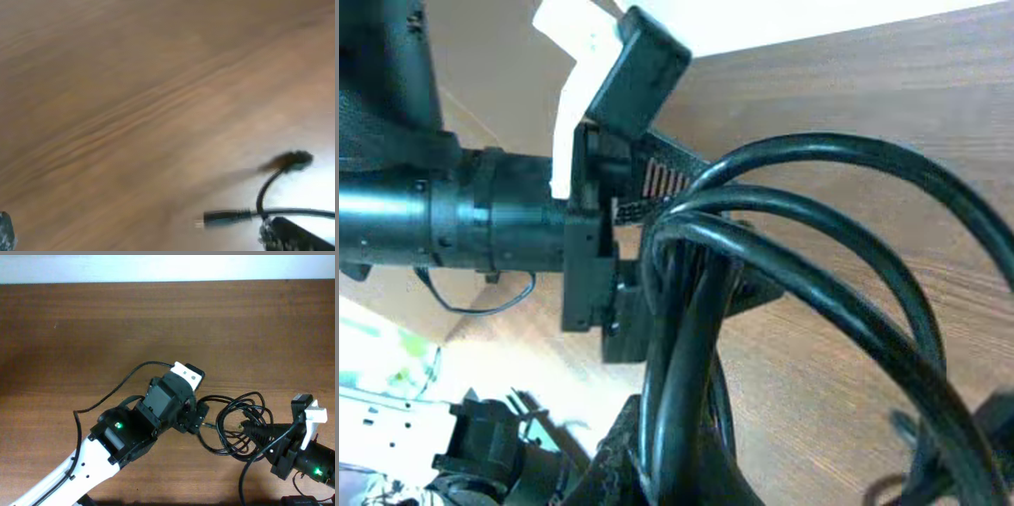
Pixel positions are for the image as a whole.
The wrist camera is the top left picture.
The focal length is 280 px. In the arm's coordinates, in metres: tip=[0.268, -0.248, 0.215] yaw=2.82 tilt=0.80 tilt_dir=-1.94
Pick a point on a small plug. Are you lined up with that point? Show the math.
Small plug: pixel (227, 219)
Spot straight below the gripper: (132, 230)
Offset right in the image: about 0.108 m
Offset up in the image: about 0.014 m
Image right, in the arm's axes = (cos(yaw), sin(yaw)) = (cos(2.82), sin(2.82)) = (-0.949, 0.316)
Image up, in the arm's axes = (-sin(yaw), cos(yaw)) = (-0.316, -0.949)
Move = offset right * image right + offset up * image up = 0.108 * (-0.949, 0.316) + 0.014 * (-0.316, -0.949) = (-0.107, 0.021) m
New position = tip + move = (0.268, -0.248) + (-0.107, 0.021) = (0.161, -0.227) m
Length of the move = sqrt((-0.107)^2 + 0.021^2) = 0.109 m
Lined up (within 0.02 m)? 0.109 >= 0.02, so no
